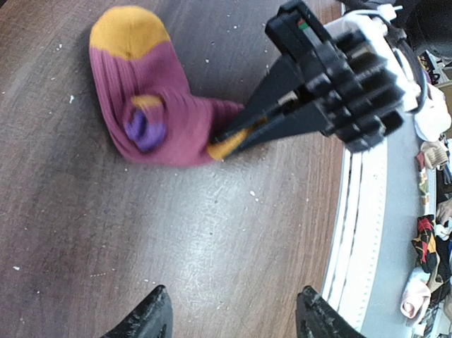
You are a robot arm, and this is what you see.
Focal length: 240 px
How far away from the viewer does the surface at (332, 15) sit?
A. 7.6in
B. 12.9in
B
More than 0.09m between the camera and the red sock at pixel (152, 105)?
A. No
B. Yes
B
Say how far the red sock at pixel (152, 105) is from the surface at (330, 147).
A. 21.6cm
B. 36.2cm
A
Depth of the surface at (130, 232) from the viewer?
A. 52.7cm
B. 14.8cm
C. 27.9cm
B
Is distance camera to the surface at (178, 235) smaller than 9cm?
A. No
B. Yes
A
